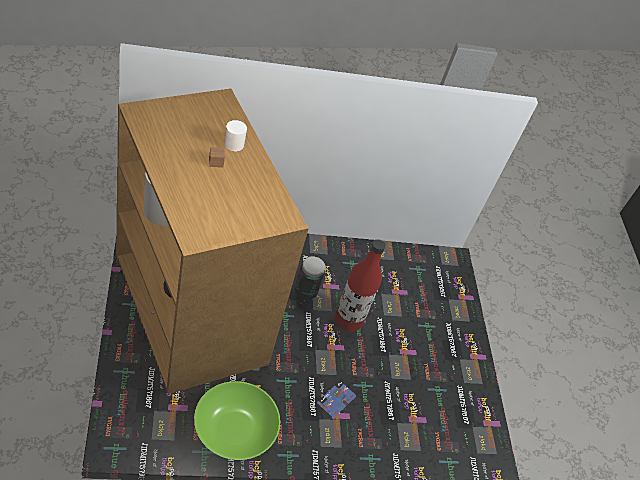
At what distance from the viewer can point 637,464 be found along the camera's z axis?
2.939m

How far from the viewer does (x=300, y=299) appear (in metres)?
2.053

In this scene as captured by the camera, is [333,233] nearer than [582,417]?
Yes

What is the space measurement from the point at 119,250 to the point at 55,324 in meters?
0.974

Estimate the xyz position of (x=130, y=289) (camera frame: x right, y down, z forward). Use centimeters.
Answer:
(-46.2, 12.1, 195.6)

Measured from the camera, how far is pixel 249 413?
1.813 metres

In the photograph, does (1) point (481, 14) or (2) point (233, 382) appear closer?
(2) point (233, 382)

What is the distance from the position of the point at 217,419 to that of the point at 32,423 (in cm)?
107.3

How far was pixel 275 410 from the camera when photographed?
178.8cm

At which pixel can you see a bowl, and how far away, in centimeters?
[237, 420], 179.7 centimeters

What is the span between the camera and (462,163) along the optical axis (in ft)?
6.895

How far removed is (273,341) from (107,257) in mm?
1426

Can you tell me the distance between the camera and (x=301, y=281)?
201.0cm

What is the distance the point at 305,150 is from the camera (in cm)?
203.7

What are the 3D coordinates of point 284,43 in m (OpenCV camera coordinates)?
(-0.182, -1.006, 4.105)

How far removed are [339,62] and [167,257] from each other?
271.3 centimetres

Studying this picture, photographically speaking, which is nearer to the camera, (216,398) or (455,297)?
(216,398)

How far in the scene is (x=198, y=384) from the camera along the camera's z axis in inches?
72.22

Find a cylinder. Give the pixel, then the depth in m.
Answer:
[235, 135], 1.597 m
